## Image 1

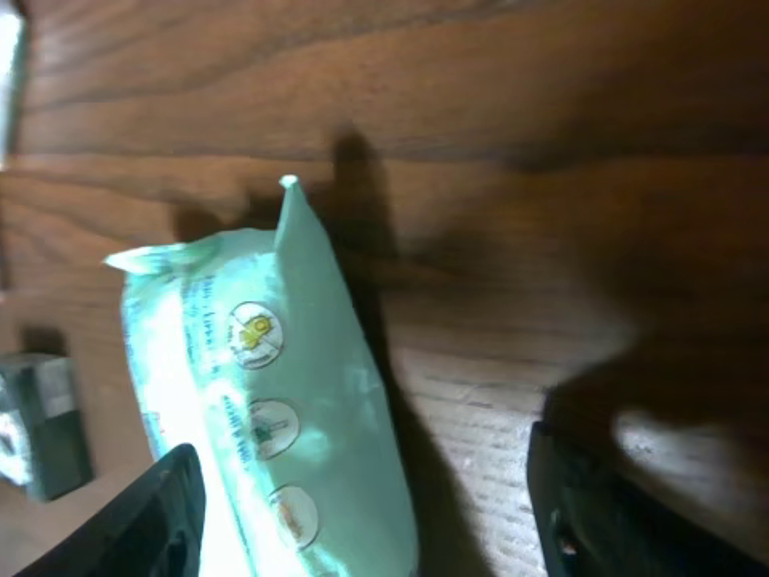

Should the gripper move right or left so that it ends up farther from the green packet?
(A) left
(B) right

B

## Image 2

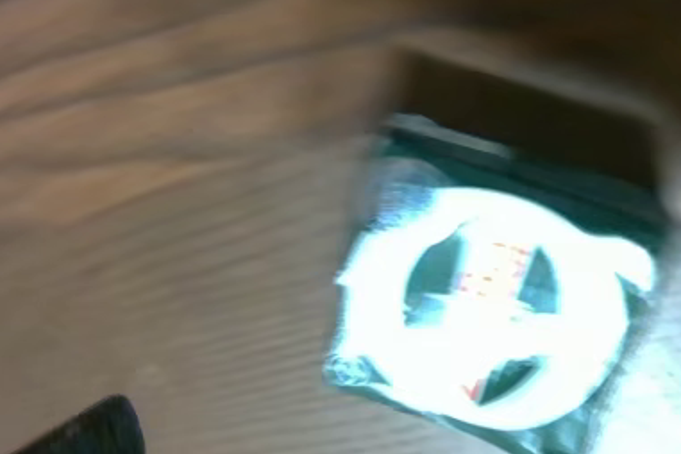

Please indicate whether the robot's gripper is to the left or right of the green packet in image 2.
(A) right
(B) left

B

